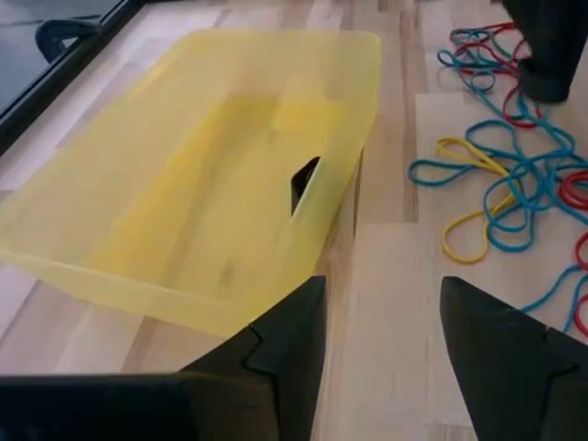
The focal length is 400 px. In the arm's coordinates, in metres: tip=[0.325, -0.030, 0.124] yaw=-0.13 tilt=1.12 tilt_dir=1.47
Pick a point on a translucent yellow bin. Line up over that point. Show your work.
Translucent yellow bin: at (151, 224)
Going straight down, the gripper lands at: (388, 431)
Offset right in the picture ≈ -0.173 m
Offset up in the picture ≈ 0.150 m
Picture right, in the arm's axes = (cos(yaw), sin(yaw)) = (cos(-0.13), sin(-0.13)) = (0.992, -0.130)
Picture up, in the arm's axes = (-sin(yaw), cos(yaw)) = (0.130, 0.992)
Move = offset right * picture right + offset up * picture up = -0.173 * (0.992, -0.130) + 0.150 * (0.130, 0.992) = (-0.152, 0.171) m
New position = tip + move = (0.325, -0.030) + (-0.152, 0.171) = (0.173, 0.141) m
Distance to move = sqrt((-0.152)^2 + 0.171^2) = 0.229 m
Lined up already (within 0.02 m)? 0.229 >= 0.02, so no
